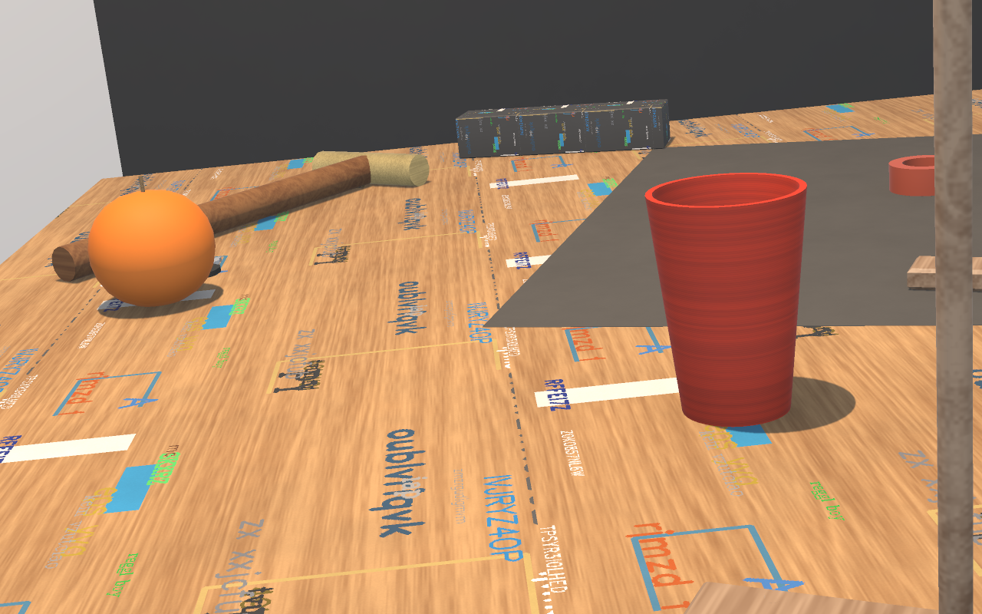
Q: 2 m — is the hammer @ (281, 196) closer than that to the camera? True or false?
A: true
Q: Guess how far the cup @ (730, 291) is from the lens.
A: 0.6 m
Q: In this picture, how far from the camera is pixel (56, 54)?
A: 3.3 m
Q: Please compute the straight-line distance between pixel (559, 146) and pixel (186, 85).
A: 0.5 m
Q: How far off is pixel (186, 85) from whoever took this picture?
A: 1.5 m
Q: Estimate how far from the lens the box @ (564, 129) is.
A: 1.3 m
Q: I'm trying to figure out if pixel (707, 218) or pixel (962, 117) is closer to the camera. Which?
A: pixel (962, 117)
Q: camera to pixel (559, 146) distance pls
A: 1.3 m
